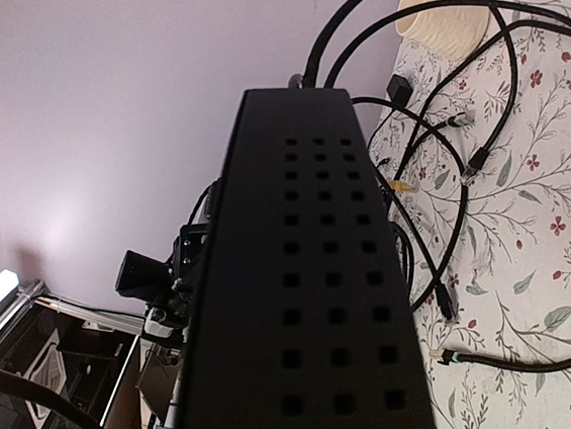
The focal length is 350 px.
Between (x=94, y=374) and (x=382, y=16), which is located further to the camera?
(x=94, y=374)

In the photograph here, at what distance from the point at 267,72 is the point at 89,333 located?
896 millimetres

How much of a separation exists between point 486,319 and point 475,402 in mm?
74

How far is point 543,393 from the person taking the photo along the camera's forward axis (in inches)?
6.71

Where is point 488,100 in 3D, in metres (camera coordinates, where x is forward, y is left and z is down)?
(0.303, -0.212, -0.118)

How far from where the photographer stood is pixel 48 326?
3333 millimetres

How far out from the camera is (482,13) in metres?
0.304

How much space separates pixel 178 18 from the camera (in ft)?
1.901

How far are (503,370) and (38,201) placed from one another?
0.936 meters

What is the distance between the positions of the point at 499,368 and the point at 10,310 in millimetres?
958

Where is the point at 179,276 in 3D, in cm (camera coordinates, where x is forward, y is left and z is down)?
(34.2, 11.0, 6.4)

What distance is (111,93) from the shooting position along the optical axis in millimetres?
625

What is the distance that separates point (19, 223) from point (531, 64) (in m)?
1.057

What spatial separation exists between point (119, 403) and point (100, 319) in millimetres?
4643

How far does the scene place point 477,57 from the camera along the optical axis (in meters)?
0.327

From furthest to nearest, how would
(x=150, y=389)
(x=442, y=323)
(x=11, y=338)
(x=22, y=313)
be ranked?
(x=11, y=338) > (x=150, y=389) > (x=22, y=313) > (x=442, y=323)

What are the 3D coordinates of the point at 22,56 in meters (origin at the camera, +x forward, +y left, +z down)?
(0.569, 0.604, -0.353)

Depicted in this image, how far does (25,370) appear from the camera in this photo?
8.440 ft

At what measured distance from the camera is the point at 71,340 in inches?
33.39

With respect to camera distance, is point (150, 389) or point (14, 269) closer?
point (14, 269)

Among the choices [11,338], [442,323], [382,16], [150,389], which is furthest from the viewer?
[11,338]

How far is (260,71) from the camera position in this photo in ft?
2.063

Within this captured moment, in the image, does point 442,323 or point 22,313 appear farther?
point 22,313
